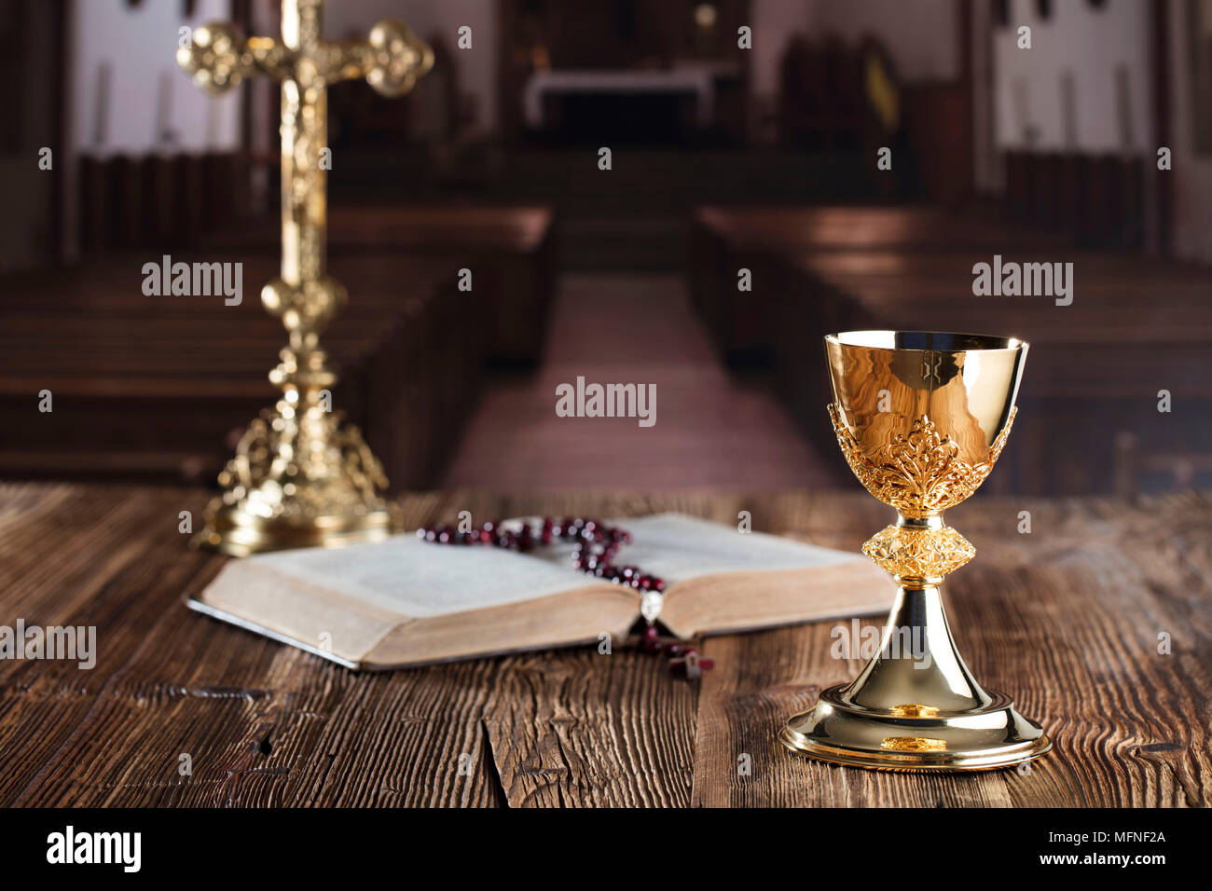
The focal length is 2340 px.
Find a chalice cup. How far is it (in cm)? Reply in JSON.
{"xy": [917, 472], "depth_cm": 107.2}
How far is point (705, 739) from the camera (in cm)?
113.6
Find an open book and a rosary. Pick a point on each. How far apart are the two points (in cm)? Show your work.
Open book: pixel (533, 592), depth ~ 127.0 cm
Rosary: pixel (589, 563), depth ~ 133.1 cm
Offset across the image ~ 3.2 cm
Depth offset = 133.1 - 127.0 = 6.1 cm
Distance = sqrt(offset across the image**2 + depth offset**2) = sqrt(3.2**2 + 6.1**2) = 6.9 cm
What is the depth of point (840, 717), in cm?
109.8
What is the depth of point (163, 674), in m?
1.240
